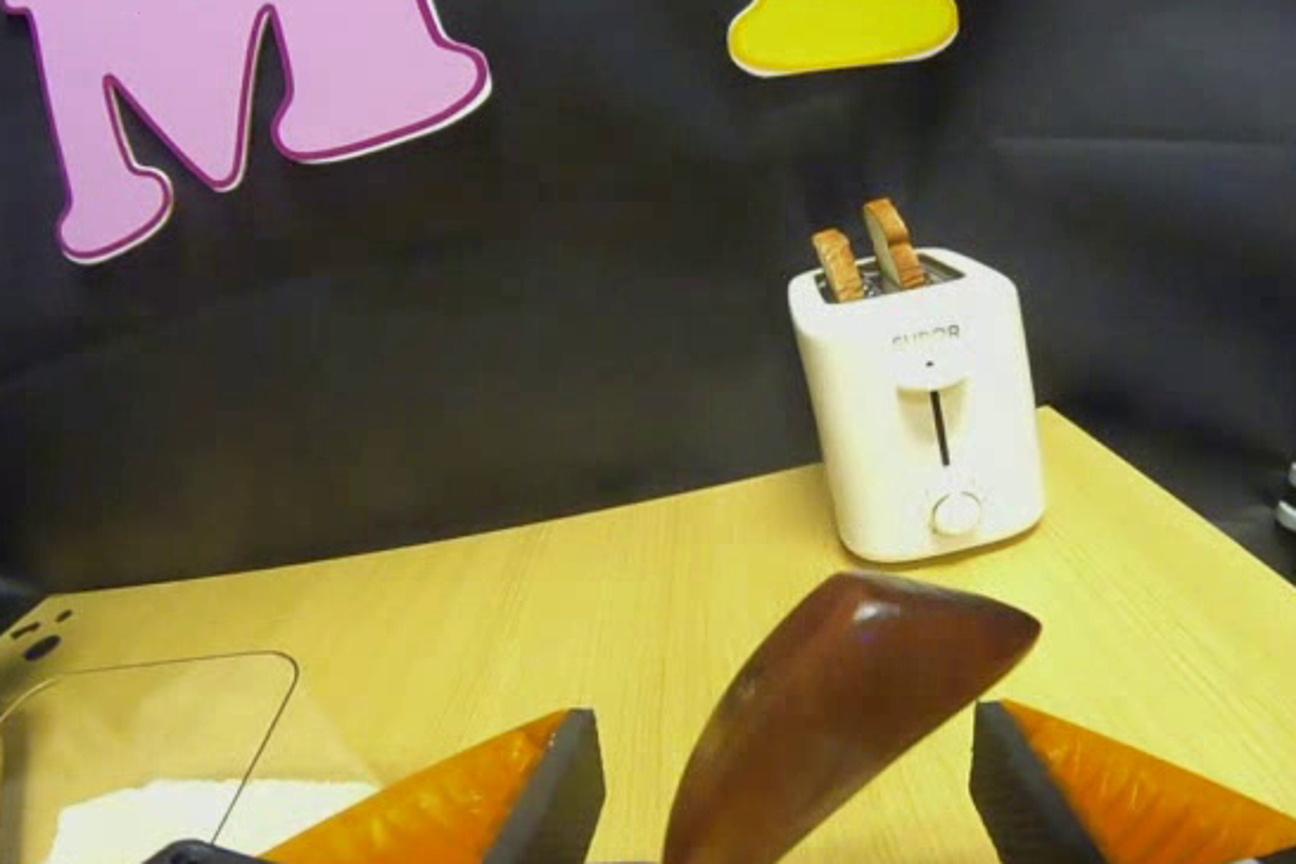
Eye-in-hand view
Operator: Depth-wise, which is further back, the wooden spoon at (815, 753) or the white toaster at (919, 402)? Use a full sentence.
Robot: Given the wooden spoon at (815, 753) and the white toaster at (919, 402), the farther one from the lens is the white toaster.
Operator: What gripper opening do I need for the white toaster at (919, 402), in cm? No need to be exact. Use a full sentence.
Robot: In reality, the white toaster at (919, 402) is 12 cm wide.
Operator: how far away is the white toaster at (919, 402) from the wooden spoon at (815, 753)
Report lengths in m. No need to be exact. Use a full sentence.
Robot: From the wooden spoon at (815, 753) to the white toaster at (919, 402) it is 0.32 m.
